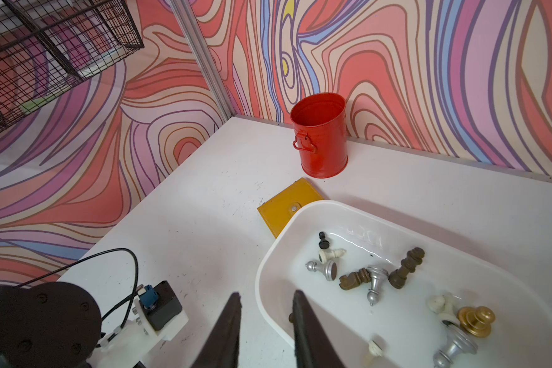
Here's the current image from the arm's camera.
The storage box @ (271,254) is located 0.187 m from the end effector's fingertips.
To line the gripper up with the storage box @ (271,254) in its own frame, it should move 0.002 m to the right and 0.117 m down.
